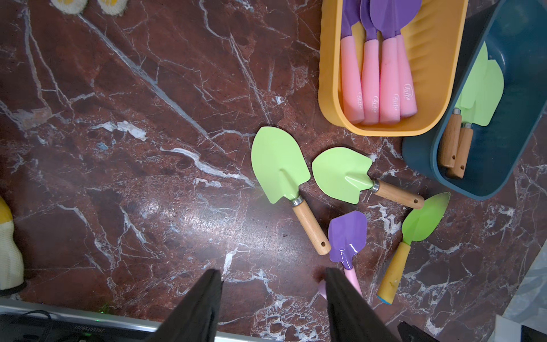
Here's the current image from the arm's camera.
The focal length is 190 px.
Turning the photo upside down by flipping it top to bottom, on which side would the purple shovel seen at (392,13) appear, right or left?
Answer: right
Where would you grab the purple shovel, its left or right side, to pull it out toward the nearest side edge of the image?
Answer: right
